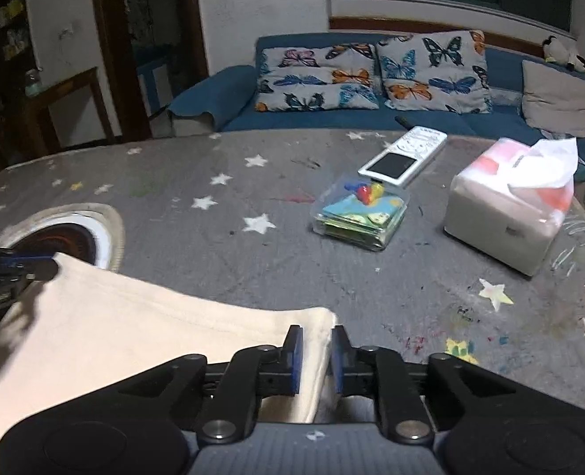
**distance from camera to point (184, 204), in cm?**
32.0 cm

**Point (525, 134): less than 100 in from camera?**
yes

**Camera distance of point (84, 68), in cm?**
193.7 cm

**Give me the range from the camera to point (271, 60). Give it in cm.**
162.6 cm

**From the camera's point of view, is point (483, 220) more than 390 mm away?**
no

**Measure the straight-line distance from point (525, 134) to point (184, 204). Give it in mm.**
1626 mm

